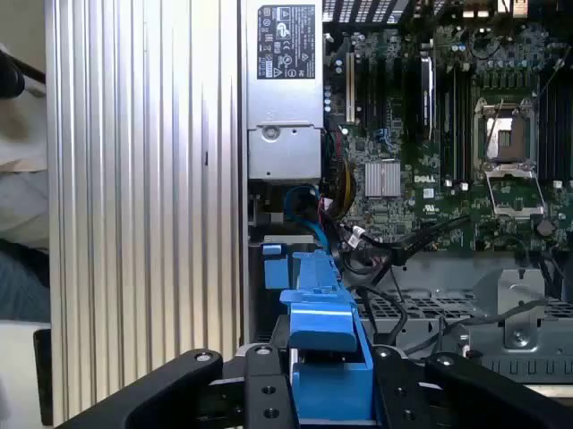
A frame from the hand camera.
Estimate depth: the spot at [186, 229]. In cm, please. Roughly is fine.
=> About 47 centimetres
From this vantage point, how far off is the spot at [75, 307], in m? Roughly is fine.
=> About 0.48 metres
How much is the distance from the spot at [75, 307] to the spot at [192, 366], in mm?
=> About 466 millimetres
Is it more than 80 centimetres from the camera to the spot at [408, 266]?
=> Nope
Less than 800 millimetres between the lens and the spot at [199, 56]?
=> Yep
